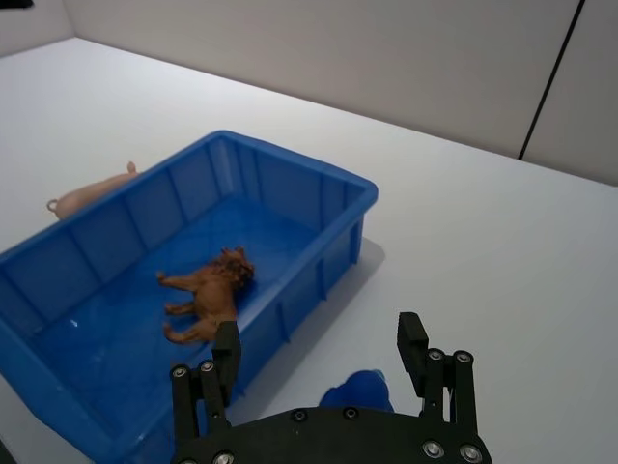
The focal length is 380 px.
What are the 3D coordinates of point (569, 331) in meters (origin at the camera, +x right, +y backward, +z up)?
(0.195, -0.280, -0.073)

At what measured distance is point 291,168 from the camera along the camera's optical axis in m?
0.338

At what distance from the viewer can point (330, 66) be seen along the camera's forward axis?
538 mm

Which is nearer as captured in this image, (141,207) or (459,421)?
(459,421)

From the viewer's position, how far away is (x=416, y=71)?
47.0 cm

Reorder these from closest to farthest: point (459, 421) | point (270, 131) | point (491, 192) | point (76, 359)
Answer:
point (459, 421), point (76, 359), point (491, 192), point (270, 131)

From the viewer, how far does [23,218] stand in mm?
405

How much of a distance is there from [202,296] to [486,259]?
243mm

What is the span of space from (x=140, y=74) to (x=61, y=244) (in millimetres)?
514

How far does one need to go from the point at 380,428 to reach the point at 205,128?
19.82 inches

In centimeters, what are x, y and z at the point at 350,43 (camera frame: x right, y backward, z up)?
(5.7, -50.1, 25.1)

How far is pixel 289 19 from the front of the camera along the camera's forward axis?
0.534m

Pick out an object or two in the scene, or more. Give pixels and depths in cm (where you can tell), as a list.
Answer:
- pig [92,193]
- box [291,159]: 33.3 cm

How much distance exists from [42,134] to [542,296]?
647 mm

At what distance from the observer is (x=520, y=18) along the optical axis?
37.8 centimetres

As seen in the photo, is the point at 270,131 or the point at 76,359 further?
the point at 270,131

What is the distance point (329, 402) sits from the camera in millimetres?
222

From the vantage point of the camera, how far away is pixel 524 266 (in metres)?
0.328
